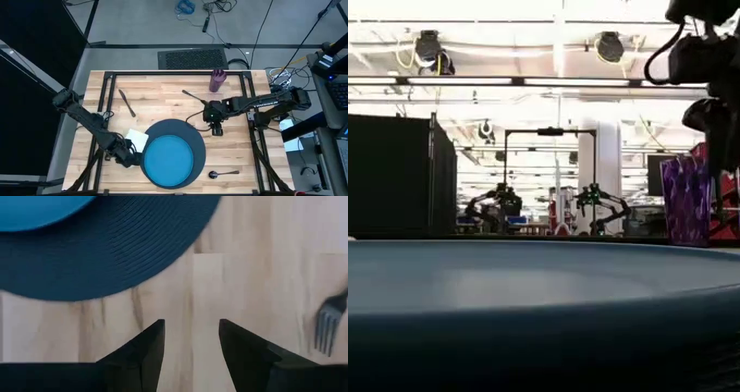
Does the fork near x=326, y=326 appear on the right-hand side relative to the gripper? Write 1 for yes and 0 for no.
1

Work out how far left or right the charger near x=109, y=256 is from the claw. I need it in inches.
left: 3.3 inches

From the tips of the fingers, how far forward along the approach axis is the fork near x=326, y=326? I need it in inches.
3.1 inches

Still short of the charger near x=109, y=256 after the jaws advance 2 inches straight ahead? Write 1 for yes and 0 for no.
1

